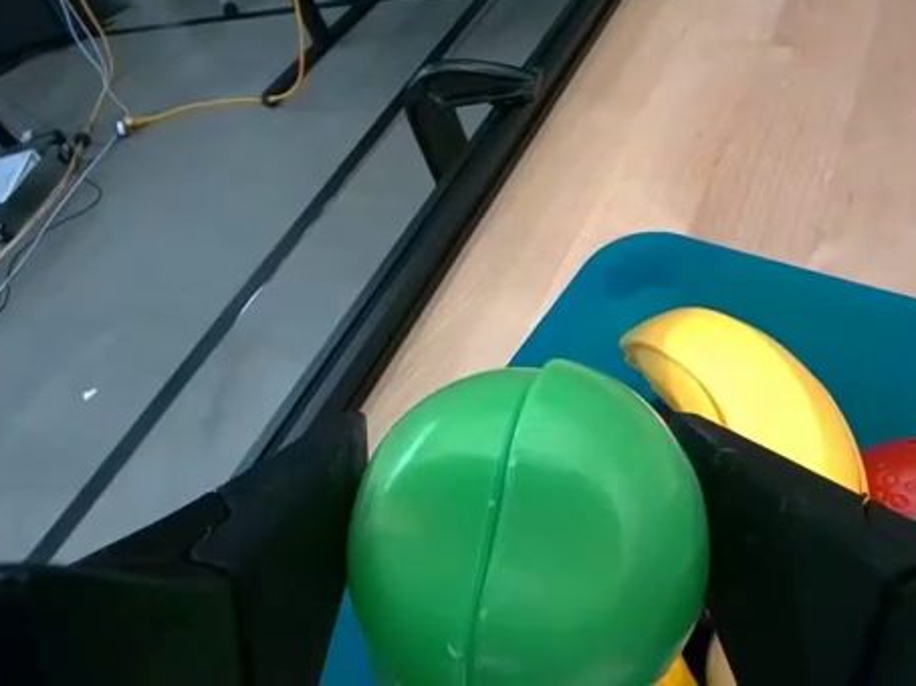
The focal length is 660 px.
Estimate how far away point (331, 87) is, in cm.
253.0
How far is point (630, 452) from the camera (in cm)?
7.8
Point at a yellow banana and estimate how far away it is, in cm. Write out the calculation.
Pixel: (727, 376)
Endpoints: (632, 331), (849, 430)
Size in pixels = √((849 − 632)² + (430 − 331)²) = 239 px
Actual size ≈ 6.3 cm
Distance from the camera = focal length × actual size ÷ size in pixels = 660 × 6.3 ÷ 239 = 17.4 cm
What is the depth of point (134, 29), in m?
3.88
